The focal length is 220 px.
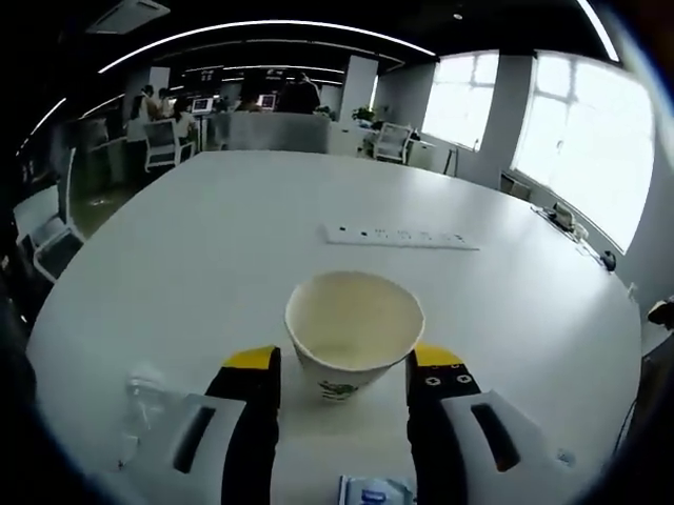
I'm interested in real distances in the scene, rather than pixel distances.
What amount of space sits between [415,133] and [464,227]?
3157 millimetres

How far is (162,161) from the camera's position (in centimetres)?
168.9

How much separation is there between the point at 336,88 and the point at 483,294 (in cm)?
621.6

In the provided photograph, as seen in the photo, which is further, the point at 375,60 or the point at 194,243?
the point at 375,60

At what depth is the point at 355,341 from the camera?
131 millimetres

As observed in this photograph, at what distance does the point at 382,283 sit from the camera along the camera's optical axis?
12.4 cm

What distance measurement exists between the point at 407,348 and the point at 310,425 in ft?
0.30

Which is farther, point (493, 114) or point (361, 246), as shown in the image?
point (493, 114)

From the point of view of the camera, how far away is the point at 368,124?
303.3 centimetres

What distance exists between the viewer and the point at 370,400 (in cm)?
13.8

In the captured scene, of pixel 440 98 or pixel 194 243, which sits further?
pixel 440 98

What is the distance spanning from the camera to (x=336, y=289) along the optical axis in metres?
0.12

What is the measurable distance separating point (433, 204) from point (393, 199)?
0.372ft

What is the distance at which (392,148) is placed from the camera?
295.1cm

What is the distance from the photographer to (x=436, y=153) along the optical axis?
3.22 meters

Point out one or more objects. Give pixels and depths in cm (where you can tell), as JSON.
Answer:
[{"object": "white table", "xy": [242, 242], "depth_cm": 27.0}, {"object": "white paper cup", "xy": [353, 331], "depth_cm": 13.0}, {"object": "small blue packet", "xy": [373, 492]}, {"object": "white power strip", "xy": [399, 236], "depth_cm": 34.7}]

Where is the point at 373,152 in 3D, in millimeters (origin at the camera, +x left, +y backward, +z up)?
(-432, -2987, 1417)

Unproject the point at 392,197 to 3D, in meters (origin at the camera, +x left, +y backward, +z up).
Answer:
(-0.113, -0.497, 0.122)
